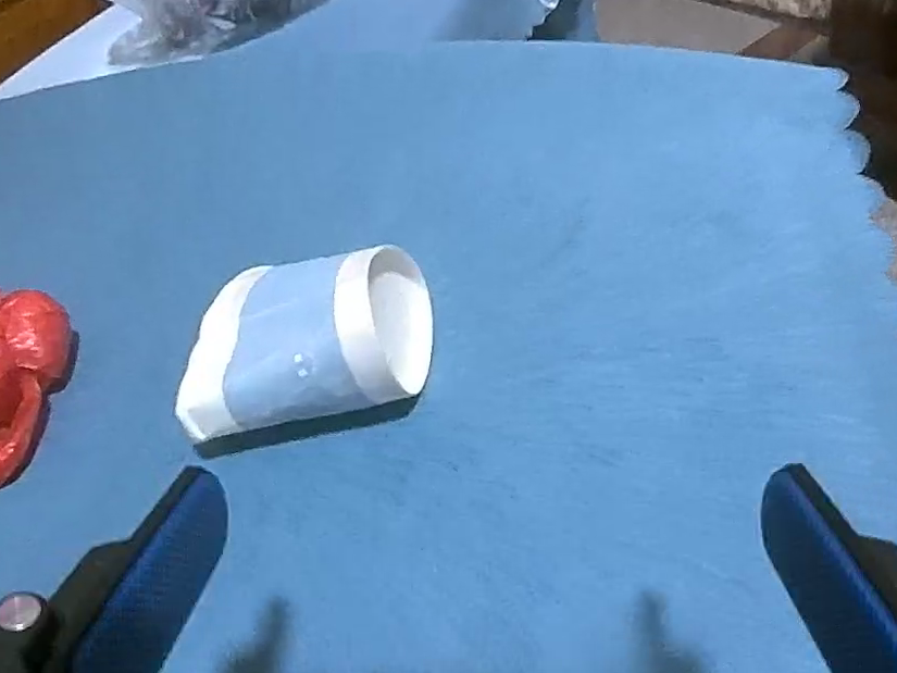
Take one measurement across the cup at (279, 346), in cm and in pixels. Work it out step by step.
True span: about 9.0 cm
Endpoints: (186, 367), (433, 313)
Apparent span = sqrt((433 - 186)^2 + (367 - 313)^2) = 253 px
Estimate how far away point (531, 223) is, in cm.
29.3
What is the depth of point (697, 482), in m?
0.197
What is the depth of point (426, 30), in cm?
50.3
